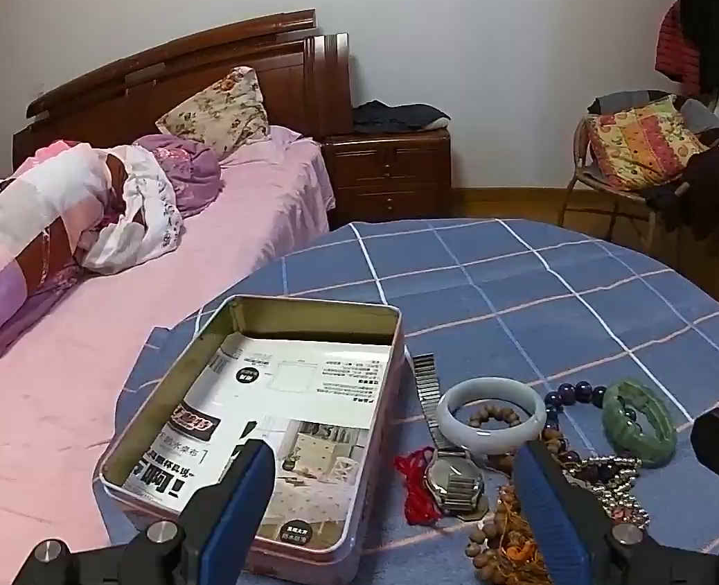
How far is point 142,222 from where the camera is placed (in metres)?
0.937

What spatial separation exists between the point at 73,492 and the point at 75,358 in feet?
0.970

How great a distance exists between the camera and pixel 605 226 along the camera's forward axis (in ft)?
5.778

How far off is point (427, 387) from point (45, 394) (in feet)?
2.043

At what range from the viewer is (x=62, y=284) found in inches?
32.87

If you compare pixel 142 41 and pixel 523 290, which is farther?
pixel 142 41

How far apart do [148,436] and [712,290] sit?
1969 mm

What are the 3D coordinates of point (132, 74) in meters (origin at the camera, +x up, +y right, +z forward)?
(1.122, -1.154, 1.737)

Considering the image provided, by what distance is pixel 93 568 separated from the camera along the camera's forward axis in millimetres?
61

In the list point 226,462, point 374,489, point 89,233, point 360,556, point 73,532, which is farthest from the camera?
point 89,233

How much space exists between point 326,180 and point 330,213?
21.0 centimetres

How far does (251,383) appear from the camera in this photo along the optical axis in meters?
0.318

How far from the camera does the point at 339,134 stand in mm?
1782

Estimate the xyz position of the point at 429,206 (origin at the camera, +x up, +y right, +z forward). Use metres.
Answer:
(0.375, 0.298, 1.807)

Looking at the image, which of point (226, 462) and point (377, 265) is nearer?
point (226, 462)

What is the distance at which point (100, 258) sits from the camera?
0.878 m

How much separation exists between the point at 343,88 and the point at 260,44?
1.539 ft

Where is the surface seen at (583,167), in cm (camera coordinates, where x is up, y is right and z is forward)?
(47.8, 80.5, 136.6)

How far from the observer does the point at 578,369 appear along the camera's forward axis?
0.301 m

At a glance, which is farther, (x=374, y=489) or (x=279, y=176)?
(x=279, y=176)

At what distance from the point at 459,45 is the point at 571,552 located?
216.2cm

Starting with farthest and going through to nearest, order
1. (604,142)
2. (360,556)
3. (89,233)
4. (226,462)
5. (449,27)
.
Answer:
(449,27) → (604,142) → (89,233) → (226,462) → (360,556)

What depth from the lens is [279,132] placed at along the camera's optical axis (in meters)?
1.698
